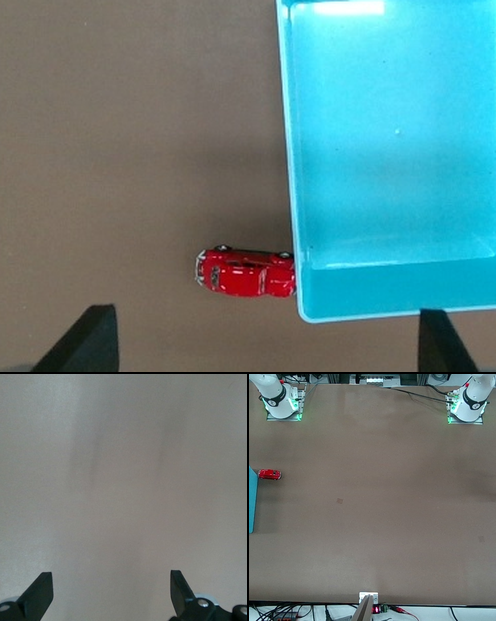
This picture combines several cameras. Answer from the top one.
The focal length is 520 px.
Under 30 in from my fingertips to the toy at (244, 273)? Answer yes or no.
Yes.

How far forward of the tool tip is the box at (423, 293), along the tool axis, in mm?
338 mm.

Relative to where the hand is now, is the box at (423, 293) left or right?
Right.

